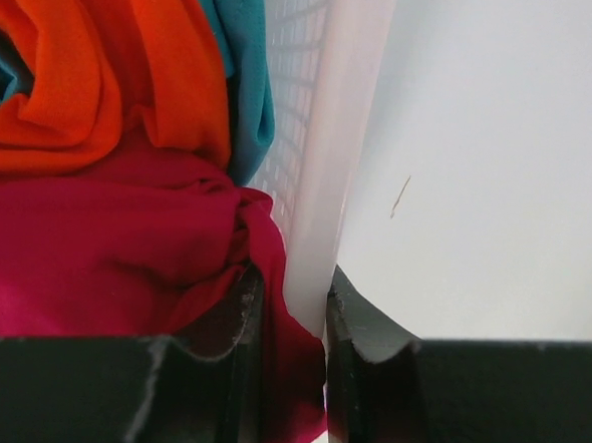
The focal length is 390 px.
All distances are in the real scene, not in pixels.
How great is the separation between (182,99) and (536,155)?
183 mm

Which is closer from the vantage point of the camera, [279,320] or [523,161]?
[279,320]

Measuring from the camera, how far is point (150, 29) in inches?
5.15

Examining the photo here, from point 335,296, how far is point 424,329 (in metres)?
0.165

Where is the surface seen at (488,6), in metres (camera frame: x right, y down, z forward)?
(0.090, -0.101, 0.181)

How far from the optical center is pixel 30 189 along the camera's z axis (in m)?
0.130

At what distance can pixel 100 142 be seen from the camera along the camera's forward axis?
13.9 cm

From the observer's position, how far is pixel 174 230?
0.427 ft

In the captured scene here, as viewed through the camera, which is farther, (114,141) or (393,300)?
(393,300)

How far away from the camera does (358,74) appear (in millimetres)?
80

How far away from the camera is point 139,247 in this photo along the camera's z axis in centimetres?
12.9

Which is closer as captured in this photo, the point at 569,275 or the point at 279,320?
the point at 279,320

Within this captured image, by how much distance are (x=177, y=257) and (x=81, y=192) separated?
3.9 centimetres

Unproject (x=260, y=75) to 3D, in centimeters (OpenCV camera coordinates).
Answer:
(-1.3, -5.4, 14.6)

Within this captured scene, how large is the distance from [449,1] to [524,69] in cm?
5.1

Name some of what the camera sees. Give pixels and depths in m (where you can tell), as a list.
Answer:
- orange cloth (78,69): 0.131 m
- crimson-red soft cloth t-shirt (98,251): 0.127 m
- white plastic mesh basket (313,129)

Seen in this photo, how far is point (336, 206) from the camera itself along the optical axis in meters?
0.095

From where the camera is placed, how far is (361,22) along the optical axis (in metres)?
0.076
